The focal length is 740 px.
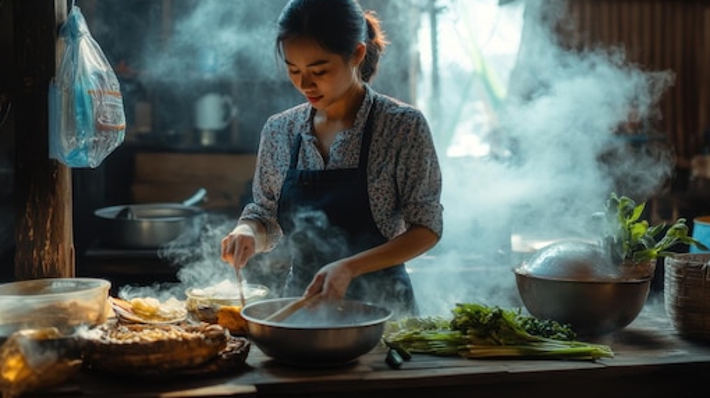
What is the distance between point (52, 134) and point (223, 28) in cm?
342

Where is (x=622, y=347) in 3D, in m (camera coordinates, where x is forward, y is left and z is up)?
(2.73, -0.98, -0.54)

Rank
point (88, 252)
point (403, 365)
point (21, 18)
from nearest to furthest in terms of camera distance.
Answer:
point (403, 365), point (21, 18), point (88, 252)

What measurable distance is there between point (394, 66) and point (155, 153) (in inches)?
86.8

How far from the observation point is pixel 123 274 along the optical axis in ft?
17.5

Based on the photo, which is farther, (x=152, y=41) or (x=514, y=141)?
(x=514, y=141)

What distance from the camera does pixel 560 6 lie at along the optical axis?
7.76m

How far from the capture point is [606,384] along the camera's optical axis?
2.51 m

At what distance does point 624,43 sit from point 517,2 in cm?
136

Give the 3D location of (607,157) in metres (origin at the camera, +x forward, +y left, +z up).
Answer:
(7.64, -2.59, 0.42)

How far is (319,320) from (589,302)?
1.00m

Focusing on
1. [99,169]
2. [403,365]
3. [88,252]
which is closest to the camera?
[403,365]

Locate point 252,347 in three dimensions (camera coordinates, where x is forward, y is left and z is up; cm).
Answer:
(270, 37, -54)

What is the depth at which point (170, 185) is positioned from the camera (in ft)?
21.0

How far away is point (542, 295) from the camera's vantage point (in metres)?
2.86

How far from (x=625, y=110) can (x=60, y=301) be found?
21.8ft

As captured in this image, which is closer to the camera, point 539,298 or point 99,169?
point 539,298

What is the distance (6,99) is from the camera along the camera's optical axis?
440 centimetres

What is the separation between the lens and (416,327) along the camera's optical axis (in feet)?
9.29

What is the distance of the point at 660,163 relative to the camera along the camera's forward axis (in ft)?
26.3

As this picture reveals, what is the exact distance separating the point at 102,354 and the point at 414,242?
123 cm

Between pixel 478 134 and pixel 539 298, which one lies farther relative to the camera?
pixel 478 134

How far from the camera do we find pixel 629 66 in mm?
7949
